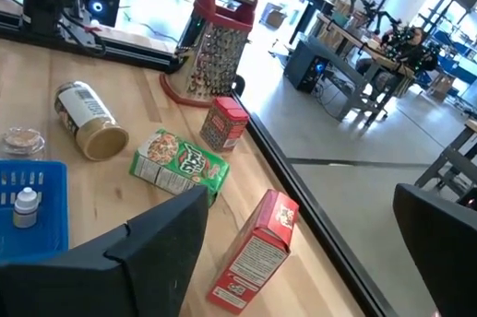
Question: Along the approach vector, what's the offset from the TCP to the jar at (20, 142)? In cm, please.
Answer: Approximately 19.8 cm.

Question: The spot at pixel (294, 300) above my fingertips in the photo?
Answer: No.

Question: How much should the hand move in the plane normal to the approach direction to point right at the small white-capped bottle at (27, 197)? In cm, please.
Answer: In the gripper's frame, pointing the fingers straight at the small white-capped bottle at (27, 197) calls for a shift of 25.4 cm left and 8.8 cm down.

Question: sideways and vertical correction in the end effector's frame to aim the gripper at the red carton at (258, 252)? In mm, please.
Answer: To center the red carton at (258, 252) on the tool axis, the gripper moves 32 mm left and 137 mm down.

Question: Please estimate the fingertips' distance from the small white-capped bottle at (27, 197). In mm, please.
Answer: Something like 310 mm.

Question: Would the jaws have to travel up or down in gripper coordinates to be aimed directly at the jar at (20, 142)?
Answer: In the tool frame, the vertical direction toward the jar at (20, 142) is down.

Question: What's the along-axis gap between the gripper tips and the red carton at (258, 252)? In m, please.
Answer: About 0.137 m.

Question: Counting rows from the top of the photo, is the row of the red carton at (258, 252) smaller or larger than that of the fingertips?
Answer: The row number is larger for the red carton at (258, 252).

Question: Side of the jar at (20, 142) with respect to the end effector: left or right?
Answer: Left!

